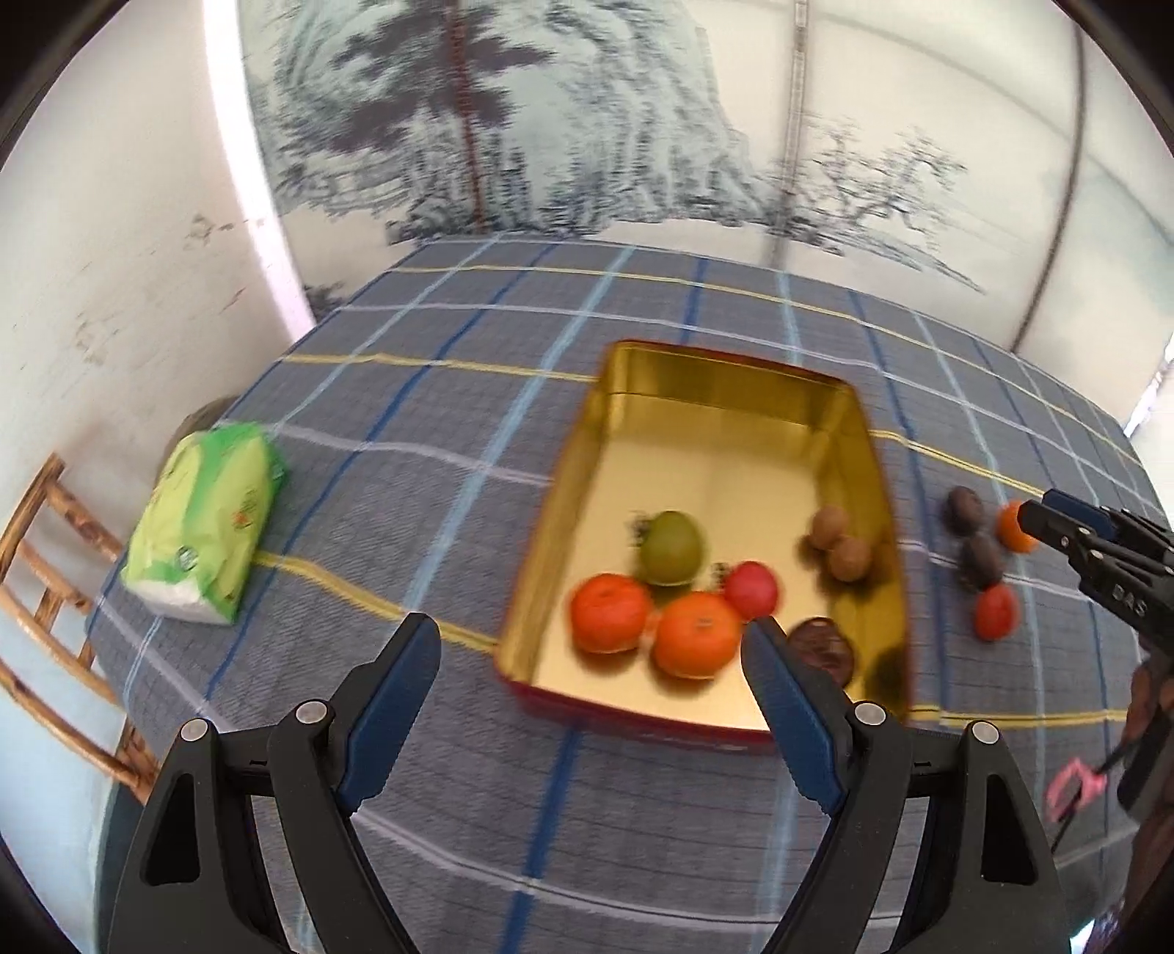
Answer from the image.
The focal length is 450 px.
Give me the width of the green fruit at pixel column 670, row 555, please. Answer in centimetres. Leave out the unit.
3.3
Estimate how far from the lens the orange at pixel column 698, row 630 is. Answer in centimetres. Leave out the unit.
18.2
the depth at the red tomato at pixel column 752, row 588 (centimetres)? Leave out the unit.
20.1
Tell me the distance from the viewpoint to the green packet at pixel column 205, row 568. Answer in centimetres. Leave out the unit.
19.5
